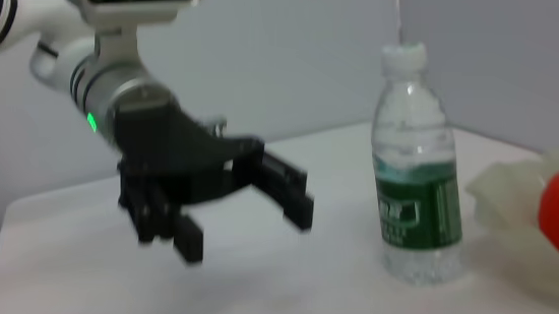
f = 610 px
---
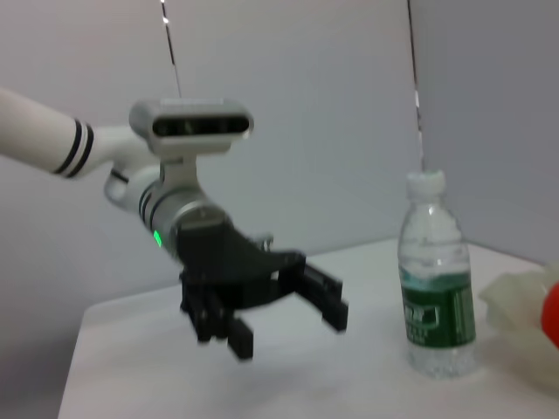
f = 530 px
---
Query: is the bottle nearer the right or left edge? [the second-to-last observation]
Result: Right.
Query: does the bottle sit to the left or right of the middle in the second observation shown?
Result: Right.
